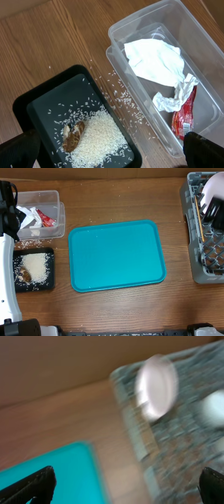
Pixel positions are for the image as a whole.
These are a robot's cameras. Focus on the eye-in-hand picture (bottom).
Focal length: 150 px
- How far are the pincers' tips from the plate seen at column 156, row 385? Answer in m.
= 0.407
